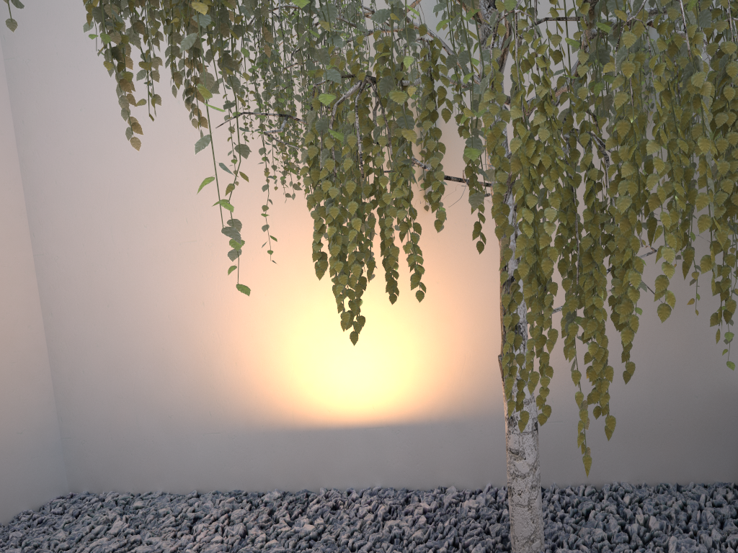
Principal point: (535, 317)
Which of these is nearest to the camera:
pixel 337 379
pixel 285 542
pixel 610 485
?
pixel 285 542

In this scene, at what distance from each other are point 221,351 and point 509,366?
2.13m

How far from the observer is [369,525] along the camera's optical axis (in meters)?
2.30

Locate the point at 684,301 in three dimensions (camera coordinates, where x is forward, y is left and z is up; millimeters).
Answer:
(2391, -570, 64)

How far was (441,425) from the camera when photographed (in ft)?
8.56

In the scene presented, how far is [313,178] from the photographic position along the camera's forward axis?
1089 millimetres

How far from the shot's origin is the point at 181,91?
2607 millimetres

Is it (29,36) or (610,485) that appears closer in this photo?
(610,485)

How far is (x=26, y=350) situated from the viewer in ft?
9.07

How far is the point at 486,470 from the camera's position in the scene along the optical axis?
8.53 feet

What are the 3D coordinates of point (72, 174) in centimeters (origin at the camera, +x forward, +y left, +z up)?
(273, 212, 65)

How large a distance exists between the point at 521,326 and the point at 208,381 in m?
1.67

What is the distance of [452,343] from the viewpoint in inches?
101

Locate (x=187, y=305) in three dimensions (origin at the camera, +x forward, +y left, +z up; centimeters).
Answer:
(273, 159, 5)

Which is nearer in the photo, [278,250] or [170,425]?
[278,250]

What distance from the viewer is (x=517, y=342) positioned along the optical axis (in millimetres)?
1094

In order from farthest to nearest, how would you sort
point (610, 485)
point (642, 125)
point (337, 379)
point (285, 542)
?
point (337, 379)
point (610, 485)
point (285, 542)
point (642, 125)

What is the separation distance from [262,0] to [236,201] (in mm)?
1617

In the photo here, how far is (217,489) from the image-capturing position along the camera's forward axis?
281cm

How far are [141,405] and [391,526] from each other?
57.6 inches

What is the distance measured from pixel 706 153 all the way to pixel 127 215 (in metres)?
2.85

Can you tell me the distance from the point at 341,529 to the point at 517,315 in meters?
1.60

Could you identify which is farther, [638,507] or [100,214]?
[100,214]
